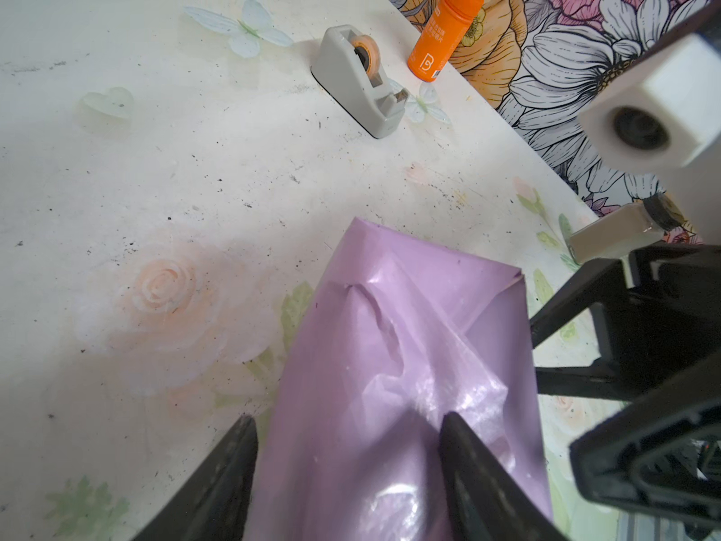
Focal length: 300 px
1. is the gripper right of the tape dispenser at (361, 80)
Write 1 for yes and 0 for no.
0
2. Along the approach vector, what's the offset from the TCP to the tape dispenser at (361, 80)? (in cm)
32.3 cm more.
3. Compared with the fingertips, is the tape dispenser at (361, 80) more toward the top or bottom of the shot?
The tape dispenser at (361, 80) is closer to the top edge than the fingertips.
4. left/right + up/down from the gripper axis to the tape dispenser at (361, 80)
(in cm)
It's 1.8 cm right and 10.4 cm up.
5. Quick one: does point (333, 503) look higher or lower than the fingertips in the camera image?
In the camera image, point (333, 503) appears lower than the fingertips.
